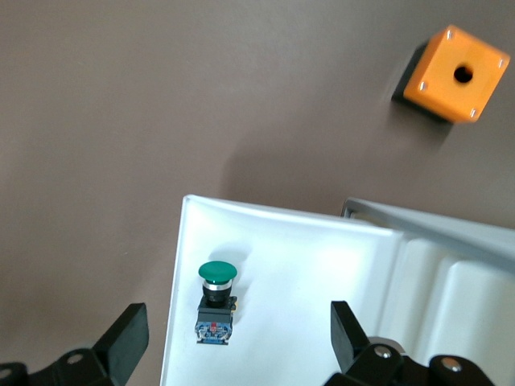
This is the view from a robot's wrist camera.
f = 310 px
distance left right from fingers to the green button (mm)? No need to be exact.
Left: 28 millimeters.
